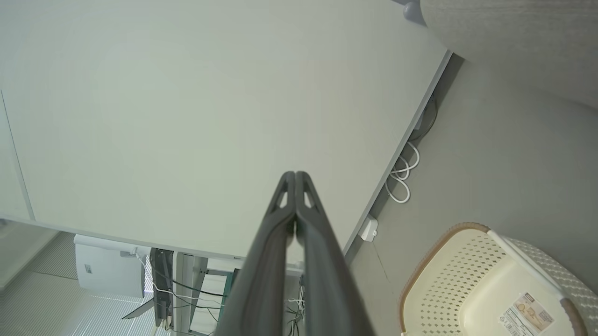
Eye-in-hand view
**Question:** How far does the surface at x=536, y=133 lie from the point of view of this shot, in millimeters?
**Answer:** The surface at x=536, y=133 sits about 421 mm away.

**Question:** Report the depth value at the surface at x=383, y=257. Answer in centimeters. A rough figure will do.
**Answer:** Around 80 cm.

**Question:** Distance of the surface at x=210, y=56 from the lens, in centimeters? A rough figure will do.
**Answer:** Approximately 56 cm.

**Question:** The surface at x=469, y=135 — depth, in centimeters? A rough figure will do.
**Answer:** That's 57 cm.

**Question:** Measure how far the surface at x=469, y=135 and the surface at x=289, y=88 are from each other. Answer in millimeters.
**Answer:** That's roughly 482 mm.

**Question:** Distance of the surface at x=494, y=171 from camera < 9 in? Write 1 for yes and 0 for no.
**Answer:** 0

